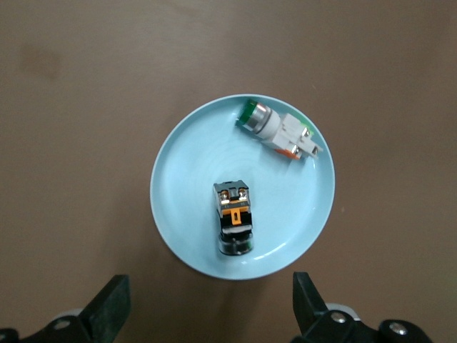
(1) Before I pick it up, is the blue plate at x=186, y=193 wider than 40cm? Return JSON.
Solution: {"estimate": false}
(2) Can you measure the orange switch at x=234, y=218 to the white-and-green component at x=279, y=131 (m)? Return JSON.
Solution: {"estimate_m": 0.088}
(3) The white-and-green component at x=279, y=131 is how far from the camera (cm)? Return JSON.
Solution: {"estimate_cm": 24.7}
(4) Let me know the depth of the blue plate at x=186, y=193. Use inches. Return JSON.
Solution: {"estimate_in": 10.8}
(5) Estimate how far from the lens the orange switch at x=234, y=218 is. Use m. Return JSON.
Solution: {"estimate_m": 0.253}
